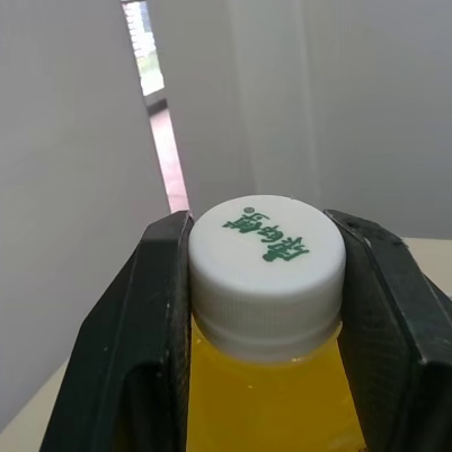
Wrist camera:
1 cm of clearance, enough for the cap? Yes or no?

No

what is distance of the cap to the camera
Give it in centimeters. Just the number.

8.1

